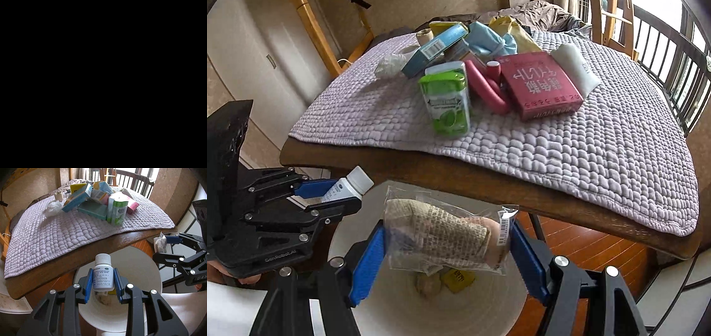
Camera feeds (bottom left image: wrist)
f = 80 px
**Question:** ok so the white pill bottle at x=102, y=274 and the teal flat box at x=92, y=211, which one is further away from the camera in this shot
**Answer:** teal flat box

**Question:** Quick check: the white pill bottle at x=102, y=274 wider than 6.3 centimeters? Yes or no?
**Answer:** no

